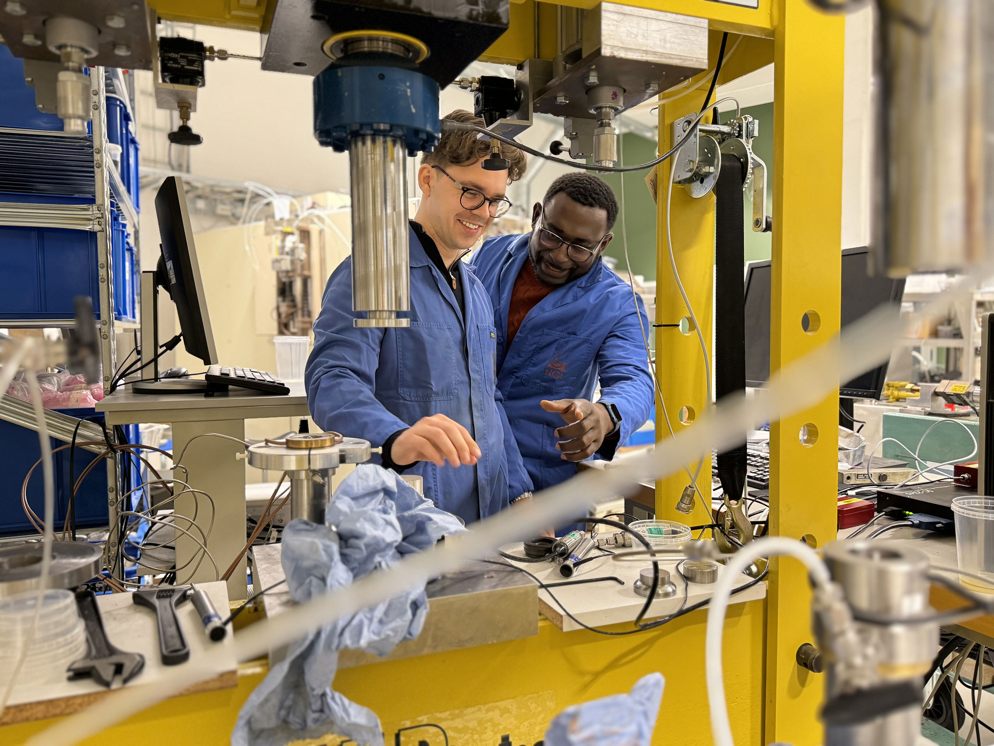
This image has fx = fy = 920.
<question>Depth estimate for the computer monitor at x=181, y=296, please.</question>
<answer>1.9 metres from the camera.</answer>
<question>Depth to the black monitor stand at x=153, y=348, please.</question>
<answer>The black monitor stand at x=153, y=348 sits about 2.1 metres away.</answer>
